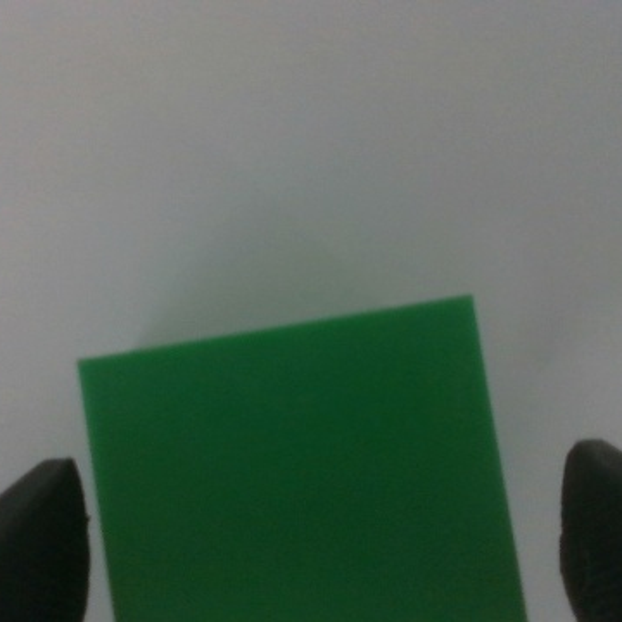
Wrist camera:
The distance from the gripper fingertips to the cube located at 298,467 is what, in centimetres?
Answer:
1.7
